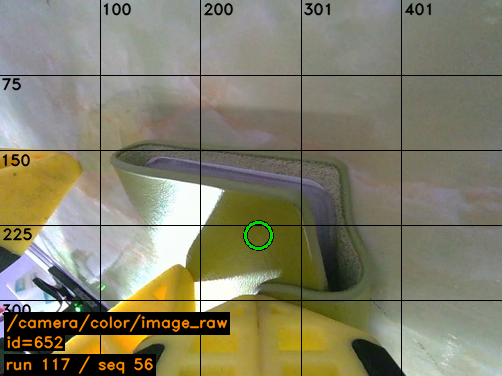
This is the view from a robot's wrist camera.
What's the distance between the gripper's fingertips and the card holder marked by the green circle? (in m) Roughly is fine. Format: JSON {"result_m": 0.03}
